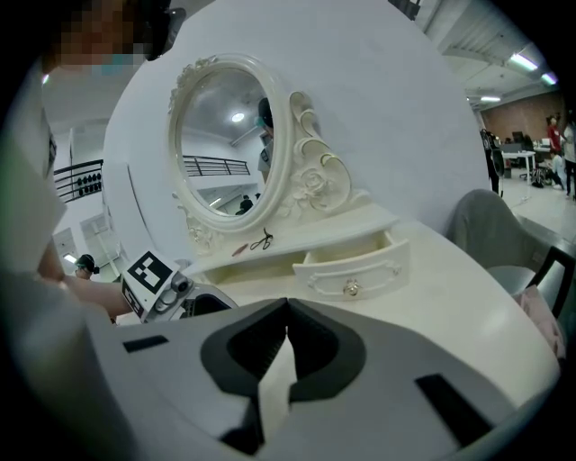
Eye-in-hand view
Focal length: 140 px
Input: Tell me: point (325,151) or point (325,296), which is nearer the camera?
Output: Point (325,296).
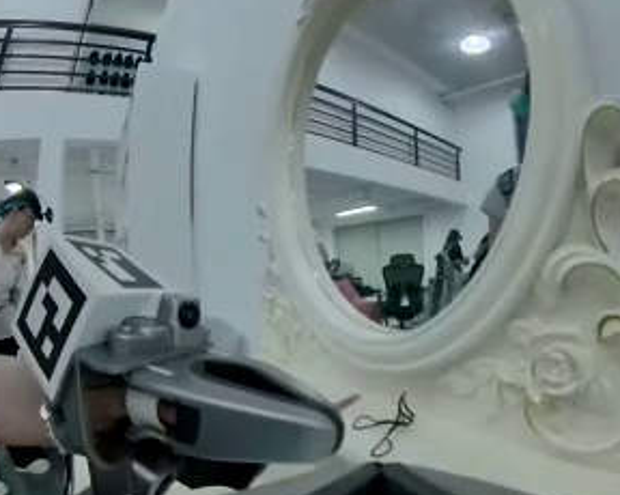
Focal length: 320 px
Input: Tell me: point (113,343) or point (606,76), which is nearer the camera?
Output: Point (113,343).
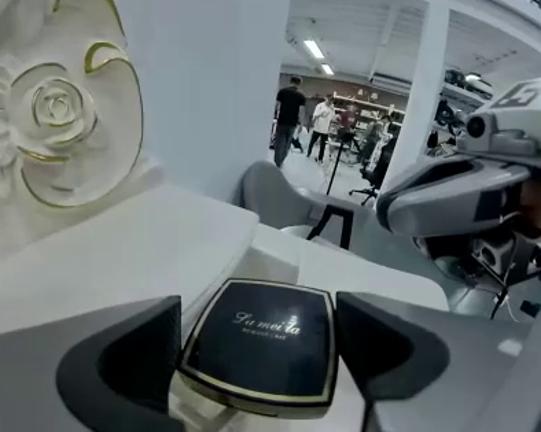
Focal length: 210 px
Input: Tell me: point (92,162) or point (330,69), which is nearer the camera?
Output: Point (92,162).
